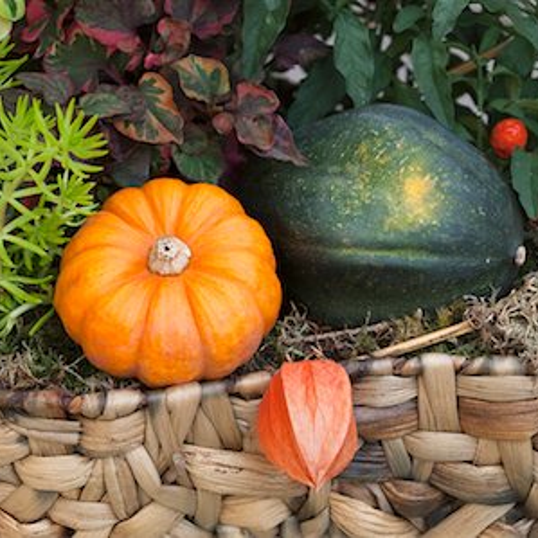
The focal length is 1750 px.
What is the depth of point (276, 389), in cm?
71.2
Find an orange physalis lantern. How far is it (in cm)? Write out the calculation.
Position in the image: (308, 421)
Edges: (308, 360), (310, 486)
Span in the image = √((310 - 308)² + (486 - 360)²) = 126 px
Physical span ≈ 5.1 cm
Depth = focal length × physical span / span in the image = 1750 × 5.1 / 126 = 70.8 cm
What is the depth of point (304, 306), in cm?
81.0
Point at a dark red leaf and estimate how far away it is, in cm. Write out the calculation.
Position in the image: (155, 114)
Edges: (150, 143), (159, 74)
Span in the image = √((159 - 150)² + (143 - 74)²) = 70 px
Physical span ≈ 3.1 cm
Depth = focal length × physical span / span in the image = 1750 × 3.1 / 70 = 77.5 cm
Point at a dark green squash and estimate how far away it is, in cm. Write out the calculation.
Position in the image: (385, 216)
Edges: (231, 188), (522, 234)
Span in the image = √((522 - 231)² + (234 - 188)²) = 295 px
Physical span ≈ 13.4 cm
Depth = focal length × physical span / span in the image = 1750 × 13.4 / 295 = 79.5 cm
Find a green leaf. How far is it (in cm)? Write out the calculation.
Position in the image: (355, 56)
Edges: (344, 11), (364, 103)
Span in the image = √((364 - 344)² + (103 - 11)²) = 94 px
Physical span ≈ 4.5 cm
Depth = focal length × physical span / span in the image = 1750 × 4.5 / 94 = 83.8 cm
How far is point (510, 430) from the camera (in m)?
0.730
